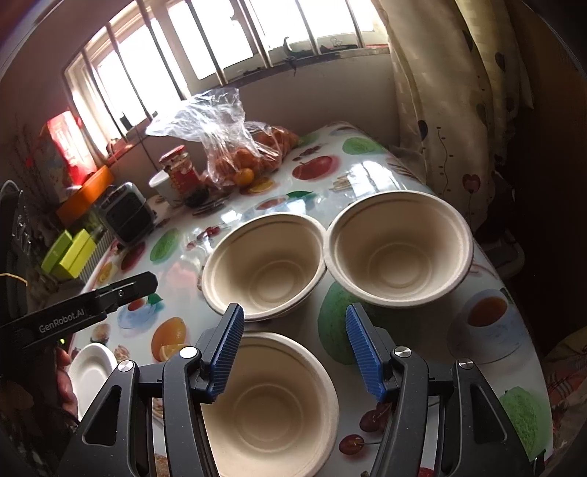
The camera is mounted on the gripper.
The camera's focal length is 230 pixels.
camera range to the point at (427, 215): 190 mm
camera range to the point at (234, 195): 439 mm
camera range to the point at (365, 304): 198 mm
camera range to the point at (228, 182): 437 mm
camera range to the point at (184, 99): 527 mm
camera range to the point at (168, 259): 359 mm
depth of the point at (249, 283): 253 mm
